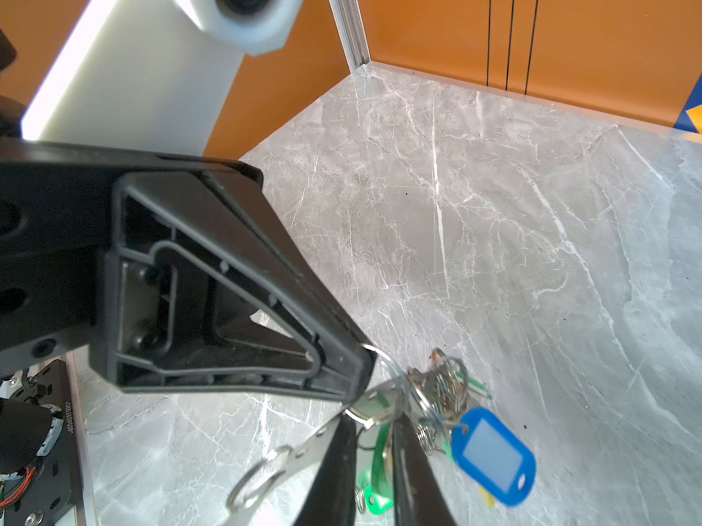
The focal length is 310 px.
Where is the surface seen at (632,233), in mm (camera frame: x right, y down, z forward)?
(287, -29, 292)

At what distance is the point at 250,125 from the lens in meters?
0.655

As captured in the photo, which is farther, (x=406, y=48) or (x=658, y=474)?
(x=406, y=48)

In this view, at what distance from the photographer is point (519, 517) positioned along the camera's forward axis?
215mm

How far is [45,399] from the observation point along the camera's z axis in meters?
0.417

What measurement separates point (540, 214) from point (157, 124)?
0.366 meters

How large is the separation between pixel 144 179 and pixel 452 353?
0.273 metres

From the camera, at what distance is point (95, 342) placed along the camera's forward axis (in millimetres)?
102

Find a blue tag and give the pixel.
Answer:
(494, 456)

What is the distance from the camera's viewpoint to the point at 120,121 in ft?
0.324

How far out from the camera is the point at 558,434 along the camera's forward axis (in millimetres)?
231

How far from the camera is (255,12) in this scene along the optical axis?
3.44 inches

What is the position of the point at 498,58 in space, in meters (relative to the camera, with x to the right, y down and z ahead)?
(0.247, -0.319, 0.485)

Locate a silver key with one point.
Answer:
(372, 405)

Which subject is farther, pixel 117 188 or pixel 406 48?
pixel 406 48

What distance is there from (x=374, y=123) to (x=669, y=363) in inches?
19.13

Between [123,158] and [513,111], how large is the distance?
0.508 meters

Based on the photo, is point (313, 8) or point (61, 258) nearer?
point (61, 258)

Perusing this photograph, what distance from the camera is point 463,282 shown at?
0.324 metres
